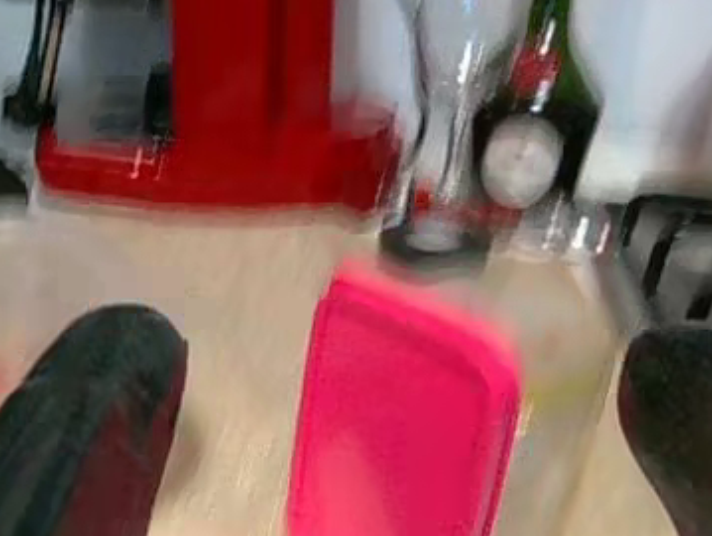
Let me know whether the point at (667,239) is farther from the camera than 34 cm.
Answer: yes
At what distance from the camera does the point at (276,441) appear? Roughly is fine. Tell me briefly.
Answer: From the lens, the point at (276,441) is about 31 cm away.
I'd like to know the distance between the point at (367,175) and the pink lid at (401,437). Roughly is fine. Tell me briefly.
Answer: From the point at (367,175) to the pink lid at (401,437) it is 40 cm.
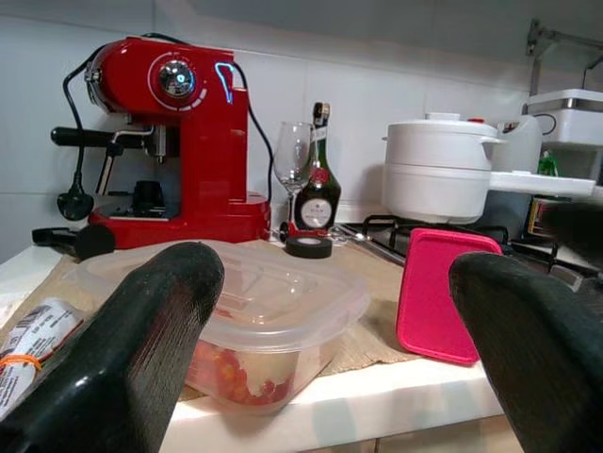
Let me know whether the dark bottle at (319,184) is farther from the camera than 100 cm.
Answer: no
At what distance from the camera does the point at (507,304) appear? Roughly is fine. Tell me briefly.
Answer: From the lens, the point at (507,304) is about 8 cm away.
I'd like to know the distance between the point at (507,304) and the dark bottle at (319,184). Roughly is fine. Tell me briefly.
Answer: From the point at (507,304) to the dark bottle at (319,184) it is 66 cm.
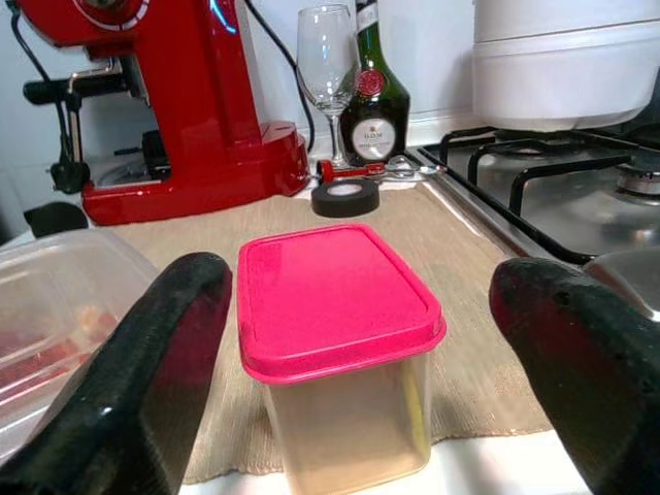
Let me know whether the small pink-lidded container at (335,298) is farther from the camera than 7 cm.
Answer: yes
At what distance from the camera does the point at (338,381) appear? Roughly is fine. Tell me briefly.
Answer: From the lens, the point at (338,381) is about 12 cm away.
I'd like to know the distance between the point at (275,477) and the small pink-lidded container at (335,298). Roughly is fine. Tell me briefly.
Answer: From the point at (275,477) to the small pink-lidded container at (335,298) it is 8 cm.
